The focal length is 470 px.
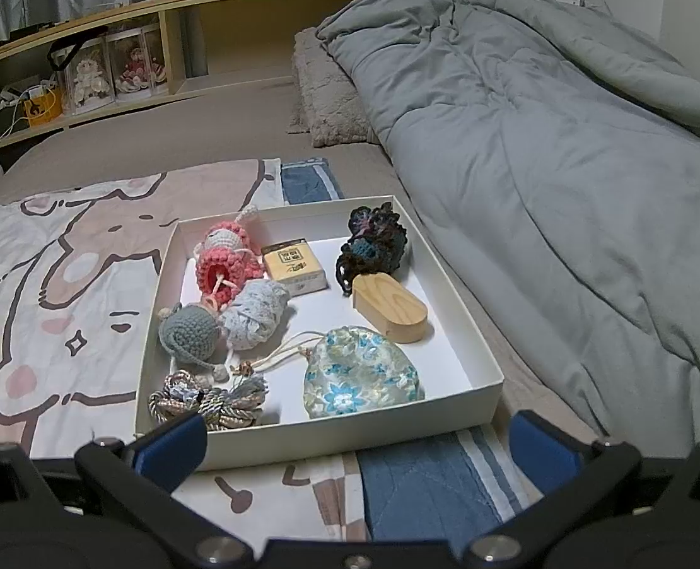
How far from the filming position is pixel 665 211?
339 millimetres

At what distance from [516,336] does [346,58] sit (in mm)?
684

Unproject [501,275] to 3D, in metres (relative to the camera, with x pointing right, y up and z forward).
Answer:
(0.161, 0.010, 0.481)

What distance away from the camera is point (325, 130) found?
2.946 ft

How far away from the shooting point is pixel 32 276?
542 mm

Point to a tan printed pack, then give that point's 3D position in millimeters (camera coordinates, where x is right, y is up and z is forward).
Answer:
(293,266), at (-59, 19, 487)

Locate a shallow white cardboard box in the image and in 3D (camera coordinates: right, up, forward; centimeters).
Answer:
(485, 390), at (9.7, -7.6, 32.2)

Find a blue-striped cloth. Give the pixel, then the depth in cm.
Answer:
(428,484), 30.8 cm

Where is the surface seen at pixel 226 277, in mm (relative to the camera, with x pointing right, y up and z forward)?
(-127, 7, 473)

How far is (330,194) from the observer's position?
0.680 meters

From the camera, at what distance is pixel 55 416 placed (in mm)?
359

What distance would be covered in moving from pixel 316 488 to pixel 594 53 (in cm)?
76.0

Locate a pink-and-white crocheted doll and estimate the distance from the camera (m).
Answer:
(225, 264), 0.460 m

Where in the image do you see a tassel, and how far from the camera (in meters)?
(213, 397), 0.336 meters

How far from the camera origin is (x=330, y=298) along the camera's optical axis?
48.5cm

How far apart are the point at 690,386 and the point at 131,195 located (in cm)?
78.5

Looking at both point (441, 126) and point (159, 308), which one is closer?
point (159, 308)

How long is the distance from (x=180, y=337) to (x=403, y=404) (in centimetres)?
19.4

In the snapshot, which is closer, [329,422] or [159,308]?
[329,422]

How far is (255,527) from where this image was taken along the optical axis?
28.1cm

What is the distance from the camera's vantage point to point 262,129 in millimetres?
996

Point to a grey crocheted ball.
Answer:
[191,334]

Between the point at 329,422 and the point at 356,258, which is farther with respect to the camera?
the point at 356,258
